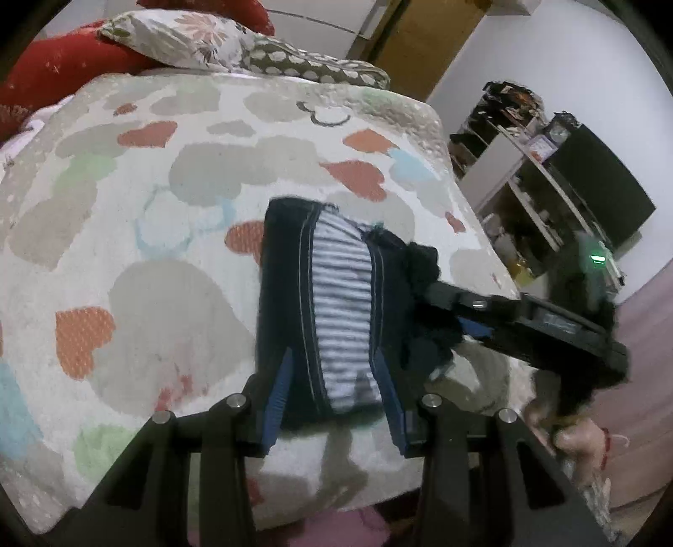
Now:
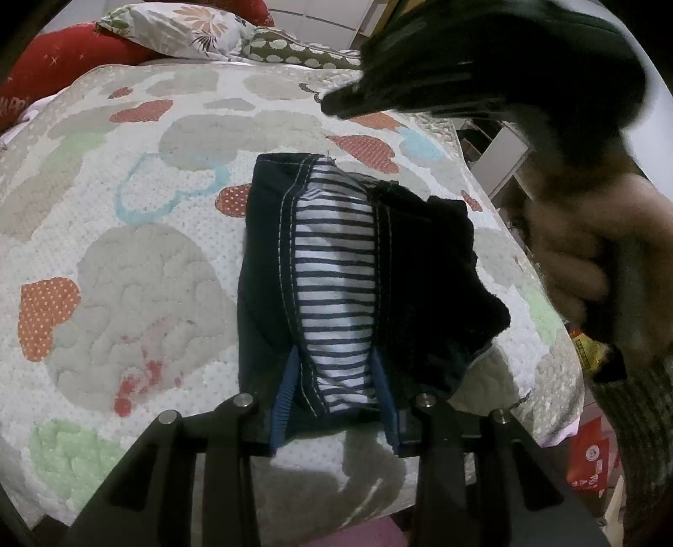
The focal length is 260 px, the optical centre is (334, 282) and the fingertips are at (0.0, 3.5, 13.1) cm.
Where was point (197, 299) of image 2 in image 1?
[215, 325]
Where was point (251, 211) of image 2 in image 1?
[266, 253]
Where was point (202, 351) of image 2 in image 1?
[223, 366]
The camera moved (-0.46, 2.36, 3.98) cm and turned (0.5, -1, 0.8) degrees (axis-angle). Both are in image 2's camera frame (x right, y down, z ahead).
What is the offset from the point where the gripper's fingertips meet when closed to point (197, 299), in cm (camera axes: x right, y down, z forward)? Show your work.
Same point in image 1: (215, 325)
Lens distortion: too large to triangulate
Depth by eye ≈ 12.5 cm
Right of the camera ≈ -7.3 cm
Down from the camera ≈ 0.9 cm
From the fingertips = (right, down, depth) − fingertips = (-7.3, 0.9, 12.5) − (0.0, 3.5, 13.1) = (-7.3, -2.6, -0.6) cm
Would closing now pinch that exact spot? no
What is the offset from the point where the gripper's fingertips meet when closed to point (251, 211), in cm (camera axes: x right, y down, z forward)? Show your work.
Same point in image 1: (266, 253)
Lens distortion: too large to triangulate
Depth by eye ≈ 13.4 cm
Right of the camera ≈ -4.5 cm
Down from the camera ≈ -3.9 cm
From the fingertips = (right, down, depth) − fingertips = (-4.5, -3.9, 13.4) − (0.0, 3.5, 13.1) = (-4.5, -7.4, 0.3) cm
Would closing now pinch that exact spot? no
